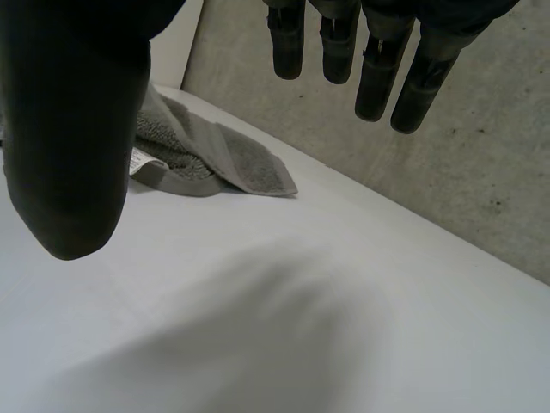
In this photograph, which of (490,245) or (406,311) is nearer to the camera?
(406,311)

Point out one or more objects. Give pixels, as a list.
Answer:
- towel (216, 154)

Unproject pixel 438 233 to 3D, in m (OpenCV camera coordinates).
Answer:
(0.273, 0.049, 0.553)

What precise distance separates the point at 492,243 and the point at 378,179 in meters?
0.214

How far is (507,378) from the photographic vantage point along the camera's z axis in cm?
30.9

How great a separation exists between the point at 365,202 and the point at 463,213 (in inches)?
6.41

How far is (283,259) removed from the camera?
35.0 centimetres

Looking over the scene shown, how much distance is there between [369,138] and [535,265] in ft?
1.099

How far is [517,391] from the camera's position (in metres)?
0.300

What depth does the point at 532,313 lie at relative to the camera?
1.370 ft

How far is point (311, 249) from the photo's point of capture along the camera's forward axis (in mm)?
383

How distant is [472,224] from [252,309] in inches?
17.69

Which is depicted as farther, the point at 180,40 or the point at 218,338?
the point at 180,40

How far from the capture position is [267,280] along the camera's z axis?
0.312 m

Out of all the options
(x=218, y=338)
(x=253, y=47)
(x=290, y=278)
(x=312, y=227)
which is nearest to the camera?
(x=218, y=338)

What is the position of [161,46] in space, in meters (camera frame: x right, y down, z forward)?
(-0.266, -0.381, 0.813)

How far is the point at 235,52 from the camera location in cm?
81.1

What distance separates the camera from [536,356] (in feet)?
1.143
